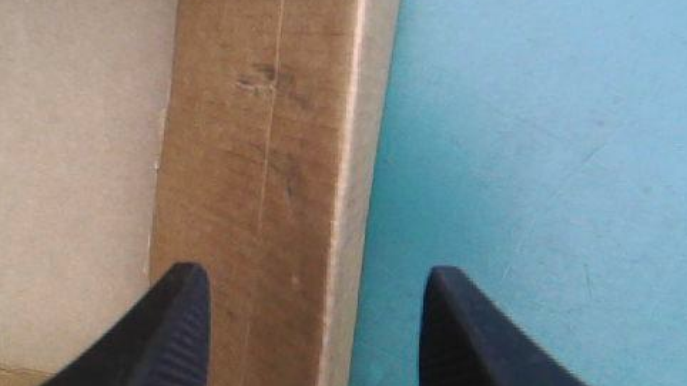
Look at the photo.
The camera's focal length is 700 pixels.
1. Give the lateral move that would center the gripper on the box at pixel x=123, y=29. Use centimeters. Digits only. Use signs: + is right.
-7.4
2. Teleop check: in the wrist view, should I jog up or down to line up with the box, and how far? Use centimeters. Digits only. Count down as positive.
-1.3
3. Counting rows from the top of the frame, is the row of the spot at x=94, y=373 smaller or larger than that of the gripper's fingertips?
larger
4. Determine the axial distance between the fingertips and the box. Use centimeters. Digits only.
17.0
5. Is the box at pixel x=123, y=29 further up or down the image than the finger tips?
up
